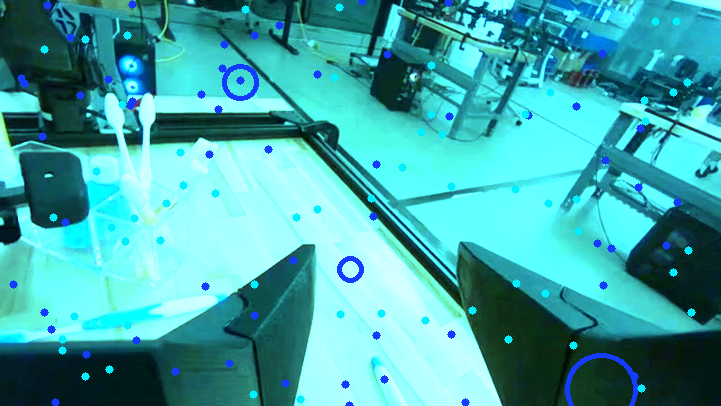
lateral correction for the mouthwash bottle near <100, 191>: Left
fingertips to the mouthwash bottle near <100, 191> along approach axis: 23 centimeters
